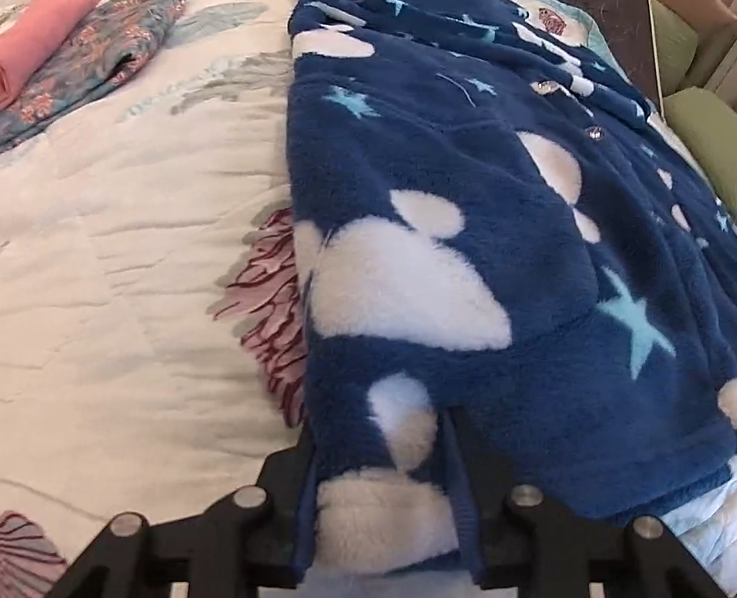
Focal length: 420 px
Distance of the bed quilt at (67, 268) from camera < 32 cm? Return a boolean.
true
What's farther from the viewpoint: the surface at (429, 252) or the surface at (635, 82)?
the surface at (635, 82)
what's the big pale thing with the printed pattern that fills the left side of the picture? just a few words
a patterned bed quilt
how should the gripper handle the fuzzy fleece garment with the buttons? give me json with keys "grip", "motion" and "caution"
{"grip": "pinch a fold of the fabric near the edge", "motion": "lift slowly and fold it over smoothly", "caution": "avoid snagging the buttons or grabbing the bedding underneath"}
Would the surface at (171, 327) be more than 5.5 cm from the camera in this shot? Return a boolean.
true
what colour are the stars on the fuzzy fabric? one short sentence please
the stars are light teal.
